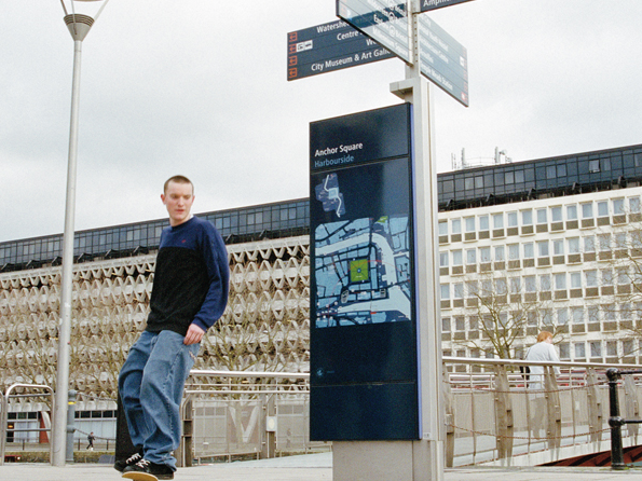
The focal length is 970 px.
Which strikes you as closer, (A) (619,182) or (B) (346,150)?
(B) (346,150)

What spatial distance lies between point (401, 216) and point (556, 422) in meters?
7.53

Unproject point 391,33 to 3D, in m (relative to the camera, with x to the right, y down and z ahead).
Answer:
(0.55, -1.63, 7.66)

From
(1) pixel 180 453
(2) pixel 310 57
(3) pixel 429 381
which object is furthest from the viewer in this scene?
(1) pixel 180 453

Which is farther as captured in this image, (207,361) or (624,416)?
(207,361)

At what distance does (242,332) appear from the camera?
61115mm

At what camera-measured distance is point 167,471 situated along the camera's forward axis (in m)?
6.02

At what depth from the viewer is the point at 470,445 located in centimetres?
1195

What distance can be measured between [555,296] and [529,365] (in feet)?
197

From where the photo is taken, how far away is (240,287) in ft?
258

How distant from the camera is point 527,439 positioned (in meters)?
13.1

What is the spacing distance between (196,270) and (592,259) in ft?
221

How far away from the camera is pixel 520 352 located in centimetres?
6066

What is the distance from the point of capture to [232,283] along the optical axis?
79.1 m

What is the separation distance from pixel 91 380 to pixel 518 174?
118 feet

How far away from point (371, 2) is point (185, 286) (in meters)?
2.74

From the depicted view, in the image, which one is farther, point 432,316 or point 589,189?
point 589,189

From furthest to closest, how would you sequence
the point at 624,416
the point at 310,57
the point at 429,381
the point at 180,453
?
1. the point at 624,416
2. the point at 180,453
3. the point at 310,57
4. the point at 429,381

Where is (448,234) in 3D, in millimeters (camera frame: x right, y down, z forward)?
(9988, -466, 76350)

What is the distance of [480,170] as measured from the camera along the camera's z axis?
7751 centimetres

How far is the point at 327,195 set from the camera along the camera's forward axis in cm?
789

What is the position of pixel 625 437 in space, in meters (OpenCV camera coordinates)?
(5.20, 3.36, 16.67)

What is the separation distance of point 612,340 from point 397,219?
58.3 meters
